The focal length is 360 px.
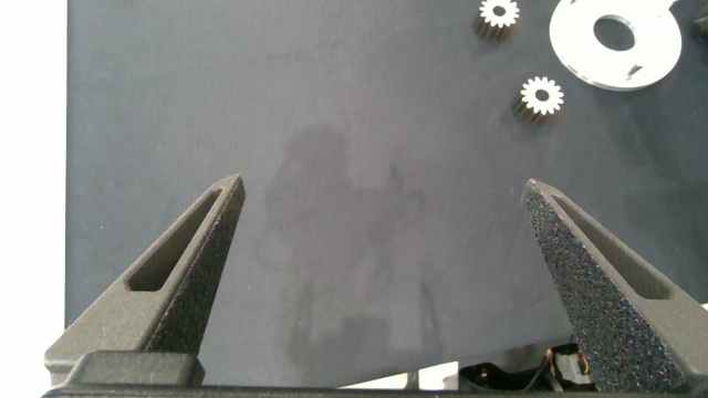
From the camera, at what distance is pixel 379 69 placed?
394 millimetres

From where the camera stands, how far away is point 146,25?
1.334ft

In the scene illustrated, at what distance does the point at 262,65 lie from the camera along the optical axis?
39.4 centimetres

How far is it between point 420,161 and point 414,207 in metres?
0.048

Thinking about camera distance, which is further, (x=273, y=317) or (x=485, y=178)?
(x=485, y=178)

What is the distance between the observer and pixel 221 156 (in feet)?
1.201

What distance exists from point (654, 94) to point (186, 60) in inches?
20.14

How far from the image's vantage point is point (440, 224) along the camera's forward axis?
13.72 inches

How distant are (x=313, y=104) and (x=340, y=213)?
0.123 meters

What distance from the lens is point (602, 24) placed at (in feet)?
1.336

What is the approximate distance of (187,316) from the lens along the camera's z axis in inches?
3.18

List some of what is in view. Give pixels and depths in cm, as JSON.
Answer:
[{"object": "disc", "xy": [575, 44], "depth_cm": 39.4}]

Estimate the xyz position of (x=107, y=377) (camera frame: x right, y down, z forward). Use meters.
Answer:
(-0.040, 0.029, 0.058)

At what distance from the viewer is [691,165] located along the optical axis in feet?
1.190

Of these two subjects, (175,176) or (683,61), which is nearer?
(175,176)

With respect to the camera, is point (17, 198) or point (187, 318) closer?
point (187, 318)

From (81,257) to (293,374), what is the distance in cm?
23.0

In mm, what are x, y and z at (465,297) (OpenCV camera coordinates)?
(103, 92, 330)
